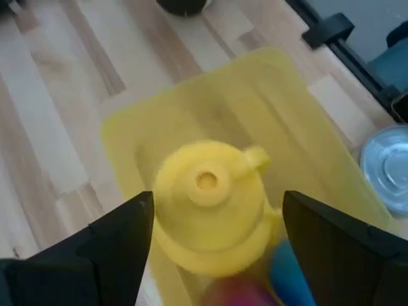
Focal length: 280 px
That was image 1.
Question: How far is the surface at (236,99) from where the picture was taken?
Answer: It's 12.5 inches away.

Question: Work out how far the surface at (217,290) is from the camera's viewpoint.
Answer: Roughly 10.3 inches from the viewpoint.

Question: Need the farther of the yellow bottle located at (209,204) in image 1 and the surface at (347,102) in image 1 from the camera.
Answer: The surface at (347,102) in image 1 is further.

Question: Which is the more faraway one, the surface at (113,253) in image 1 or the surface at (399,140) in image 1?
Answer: The surface at (399,140) in image 1 is deeper.

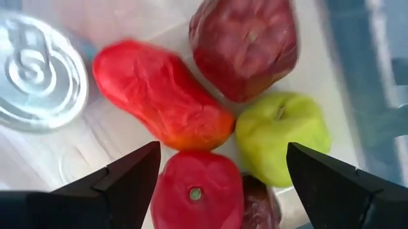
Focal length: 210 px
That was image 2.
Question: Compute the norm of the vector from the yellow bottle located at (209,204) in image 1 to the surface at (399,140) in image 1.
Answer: That's roughly 9.4 inches.

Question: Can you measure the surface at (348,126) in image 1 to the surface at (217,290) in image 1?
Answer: I'd say 8.6 inches.

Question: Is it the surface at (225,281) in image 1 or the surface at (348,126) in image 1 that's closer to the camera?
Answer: The surface at (225,281) in image 1 is nearer.

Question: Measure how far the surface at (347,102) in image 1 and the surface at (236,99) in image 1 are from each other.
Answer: Straight line: 4.8 inches.

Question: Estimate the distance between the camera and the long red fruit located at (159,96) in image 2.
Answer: I'd say 5.5 inches.

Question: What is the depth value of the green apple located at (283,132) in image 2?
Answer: About 5.5 inches from the camera.

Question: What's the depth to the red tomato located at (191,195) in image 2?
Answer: It's roughly 5.1 inches from the lens.

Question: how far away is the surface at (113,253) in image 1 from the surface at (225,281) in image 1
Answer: The distance is about 8.8 inches.

